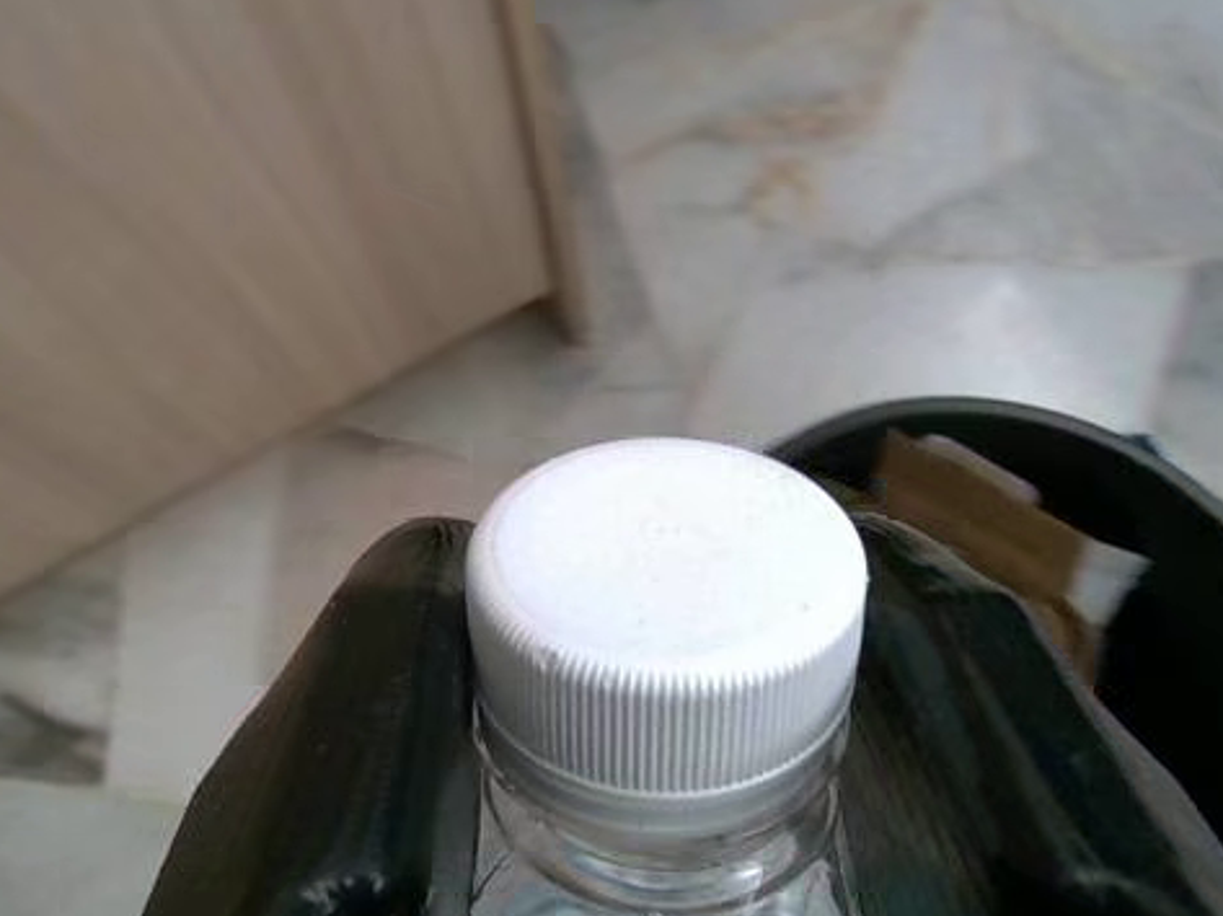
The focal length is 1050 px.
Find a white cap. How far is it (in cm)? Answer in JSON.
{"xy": [668, 588], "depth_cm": 7.1}
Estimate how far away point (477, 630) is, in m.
0.072
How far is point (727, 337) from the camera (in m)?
0.835
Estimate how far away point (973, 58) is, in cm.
89.7
